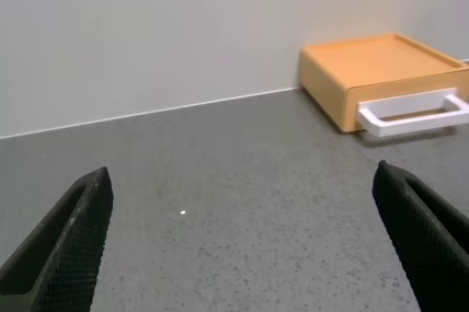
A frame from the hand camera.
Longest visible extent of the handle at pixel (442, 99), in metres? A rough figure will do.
It's 0.15 meters long.
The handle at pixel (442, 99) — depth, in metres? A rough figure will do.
It's 0.52 meters away.
